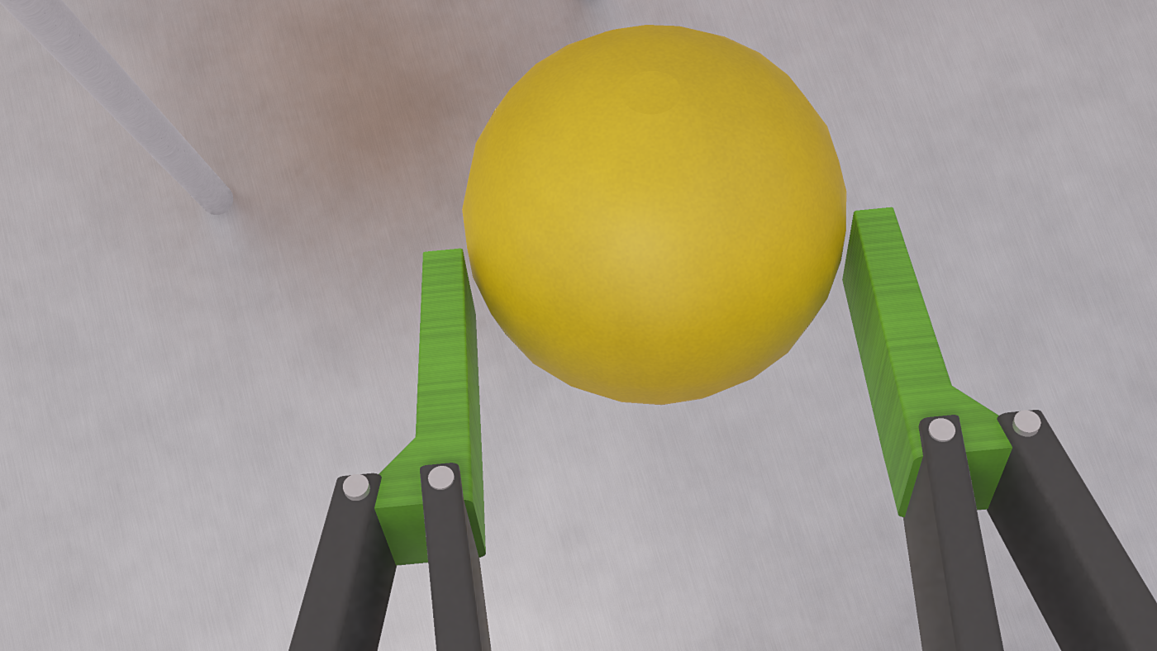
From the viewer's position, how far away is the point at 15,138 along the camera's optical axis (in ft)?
4.06

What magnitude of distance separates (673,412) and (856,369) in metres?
0.16

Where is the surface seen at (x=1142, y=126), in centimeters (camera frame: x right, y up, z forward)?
(48.9, 17.2, 121.1)

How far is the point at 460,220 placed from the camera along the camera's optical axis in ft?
3.97

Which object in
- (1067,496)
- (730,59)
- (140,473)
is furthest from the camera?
(140,473)

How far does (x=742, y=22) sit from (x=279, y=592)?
0.63 meters

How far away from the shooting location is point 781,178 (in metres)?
0.26

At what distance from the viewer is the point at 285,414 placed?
1178mm

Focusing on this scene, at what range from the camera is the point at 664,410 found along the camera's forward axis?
117.0 centimetres

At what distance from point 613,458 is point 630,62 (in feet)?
2.99

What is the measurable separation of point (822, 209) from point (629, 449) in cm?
90.8

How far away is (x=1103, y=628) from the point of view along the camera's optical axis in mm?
230

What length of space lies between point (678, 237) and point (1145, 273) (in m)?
1.04

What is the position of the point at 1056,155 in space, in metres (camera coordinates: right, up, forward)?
(0.413, 0.147, 1.207)

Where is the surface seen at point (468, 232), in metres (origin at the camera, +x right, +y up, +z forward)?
(-0.022, 0.019, 0.279)

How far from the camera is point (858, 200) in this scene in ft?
3.95

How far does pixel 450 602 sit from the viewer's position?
23.2 cm

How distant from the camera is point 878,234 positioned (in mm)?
274

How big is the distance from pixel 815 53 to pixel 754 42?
5.5 centimetres

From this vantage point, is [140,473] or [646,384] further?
[140,473]

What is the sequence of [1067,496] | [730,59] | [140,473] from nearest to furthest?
1. [1067,496]
2. [730,59]
3. [140,473]

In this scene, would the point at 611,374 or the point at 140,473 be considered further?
the point at 140,473
